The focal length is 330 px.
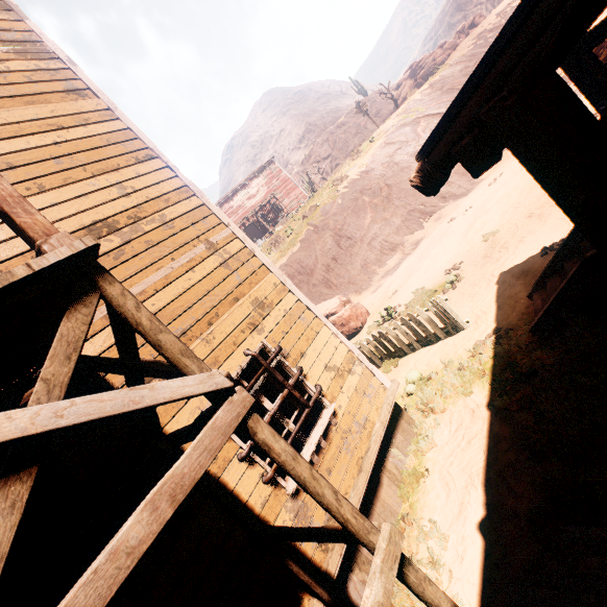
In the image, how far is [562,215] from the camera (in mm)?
8402

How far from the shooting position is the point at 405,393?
7.41 m

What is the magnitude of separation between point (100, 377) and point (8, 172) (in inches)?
115

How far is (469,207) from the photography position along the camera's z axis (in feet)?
50.7

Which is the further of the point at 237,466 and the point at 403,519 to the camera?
the point at 403,519

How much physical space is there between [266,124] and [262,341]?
81237 mm

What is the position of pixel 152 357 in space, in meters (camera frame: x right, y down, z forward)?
(-1.82, 0.65, 3.96)

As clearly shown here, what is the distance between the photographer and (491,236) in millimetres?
10854

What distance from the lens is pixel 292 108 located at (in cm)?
6902

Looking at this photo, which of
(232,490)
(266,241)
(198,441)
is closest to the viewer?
(198,441)

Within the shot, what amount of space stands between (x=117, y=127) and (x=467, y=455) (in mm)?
7459

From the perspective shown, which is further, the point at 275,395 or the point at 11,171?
the point at 275,395

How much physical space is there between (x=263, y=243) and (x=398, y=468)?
89.5 ft

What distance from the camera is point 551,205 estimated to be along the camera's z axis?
30.4 feet

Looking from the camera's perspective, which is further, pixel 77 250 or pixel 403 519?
pixel 403 519

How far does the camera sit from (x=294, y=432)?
4.46 m

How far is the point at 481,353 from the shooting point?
662cm

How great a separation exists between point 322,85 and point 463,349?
8180 centimetres

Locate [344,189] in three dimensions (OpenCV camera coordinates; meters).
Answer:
(2.78, -7.84, 23.05)

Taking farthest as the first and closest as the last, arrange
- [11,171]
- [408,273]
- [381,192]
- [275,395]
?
[381,192] → [408,273] → [275,395] → [11,171]

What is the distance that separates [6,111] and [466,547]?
8048 millimetres

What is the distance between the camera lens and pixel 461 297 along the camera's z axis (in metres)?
9.14

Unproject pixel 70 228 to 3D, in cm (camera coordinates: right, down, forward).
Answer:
(-294, -94, 412)
